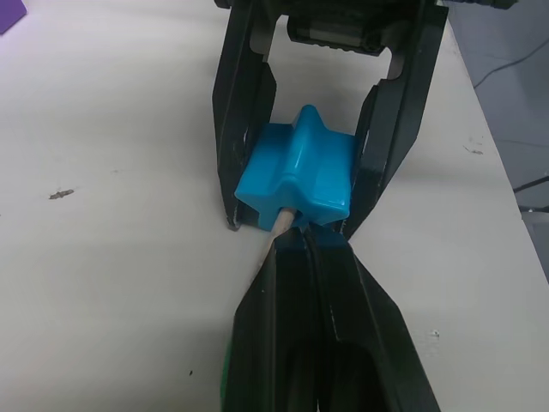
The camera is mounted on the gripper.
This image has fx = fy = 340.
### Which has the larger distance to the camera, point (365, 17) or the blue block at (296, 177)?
Point (365, 17)

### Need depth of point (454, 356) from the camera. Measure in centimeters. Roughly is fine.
10 cm

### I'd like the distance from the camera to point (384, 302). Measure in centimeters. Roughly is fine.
7 cm

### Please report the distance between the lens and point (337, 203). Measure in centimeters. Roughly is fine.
9 cm

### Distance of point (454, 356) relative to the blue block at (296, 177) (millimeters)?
70 mm

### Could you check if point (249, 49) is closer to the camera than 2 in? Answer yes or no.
No

